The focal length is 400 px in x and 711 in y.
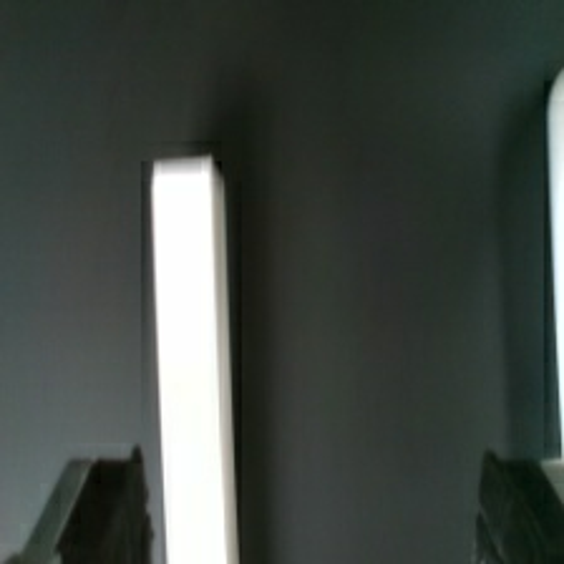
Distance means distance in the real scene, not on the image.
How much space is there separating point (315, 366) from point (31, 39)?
0.471ft

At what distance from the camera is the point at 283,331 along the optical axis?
169 millimetres

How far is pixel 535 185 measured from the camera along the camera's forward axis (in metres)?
0.170

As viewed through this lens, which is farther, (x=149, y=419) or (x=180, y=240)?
(x=149, y=419)

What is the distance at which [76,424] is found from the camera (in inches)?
6.60

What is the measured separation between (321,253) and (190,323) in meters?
0.060

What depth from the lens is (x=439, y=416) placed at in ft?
0.556

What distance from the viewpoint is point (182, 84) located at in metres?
0.169

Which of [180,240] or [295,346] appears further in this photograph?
[295,346]

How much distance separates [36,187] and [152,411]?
0.072 m

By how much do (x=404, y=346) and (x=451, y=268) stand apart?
1.09 inches

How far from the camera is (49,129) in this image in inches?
6.62

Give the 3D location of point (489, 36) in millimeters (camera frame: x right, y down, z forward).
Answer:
(87, -58, 170)

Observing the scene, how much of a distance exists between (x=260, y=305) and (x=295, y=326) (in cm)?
1.6

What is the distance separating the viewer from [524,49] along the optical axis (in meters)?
0.170

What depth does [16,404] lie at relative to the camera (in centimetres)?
16.7

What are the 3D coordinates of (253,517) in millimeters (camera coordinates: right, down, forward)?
(-14, 57, 168)

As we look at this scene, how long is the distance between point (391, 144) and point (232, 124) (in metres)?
0.068

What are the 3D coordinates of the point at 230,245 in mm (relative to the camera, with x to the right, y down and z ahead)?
(-24, -8, 169)

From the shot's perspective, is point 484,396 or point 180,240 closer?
point 180,240

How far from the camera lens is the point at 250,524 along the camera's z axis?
16.8 cm
